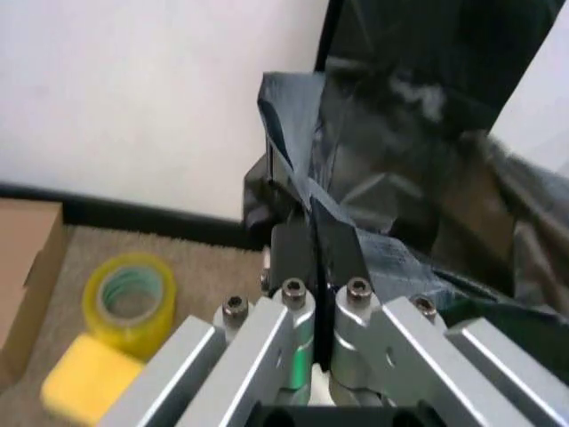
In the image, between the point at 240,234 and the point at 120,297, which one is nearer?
the point at 120,297

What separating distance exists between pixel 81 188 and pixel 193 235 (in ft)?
0.639

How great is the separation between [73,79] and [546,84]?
753 mm

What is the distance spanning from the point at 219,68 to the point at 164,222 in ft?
0.795

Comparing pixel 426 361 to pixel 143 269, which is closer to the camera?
pixel 426 361

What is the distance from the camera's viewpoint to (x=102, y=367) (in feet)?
1.196

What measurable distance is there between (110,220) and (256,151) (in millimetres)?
282

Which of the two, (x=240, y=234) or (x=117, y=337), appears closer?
(x=117, y=337)

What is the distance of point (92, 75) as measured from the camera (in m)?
0.401

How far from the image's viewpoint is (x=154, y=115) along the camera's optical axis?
440mm

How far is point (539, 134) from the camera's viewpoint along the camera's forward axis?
21.37 inches

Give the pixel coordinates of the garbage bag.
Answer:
(400, 179)

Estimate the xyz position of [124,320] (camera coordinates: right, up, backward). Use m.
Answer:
(-0.220, -0.108, -0.395)

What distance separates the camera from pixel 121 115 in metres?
0.434

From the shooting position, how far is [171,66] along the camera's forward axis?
0.408 meters

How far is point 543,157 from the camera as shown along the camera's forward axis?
57.0cm

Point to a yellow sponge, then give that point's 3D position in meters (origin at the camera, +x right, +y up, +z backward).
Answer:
[89, 381], at (-0.241, -0.153, -0.353)

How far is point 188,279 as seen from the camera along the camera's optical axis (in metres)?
0.512

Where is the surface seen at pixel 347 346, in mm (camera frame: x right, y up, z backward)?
(19, -30, -89)
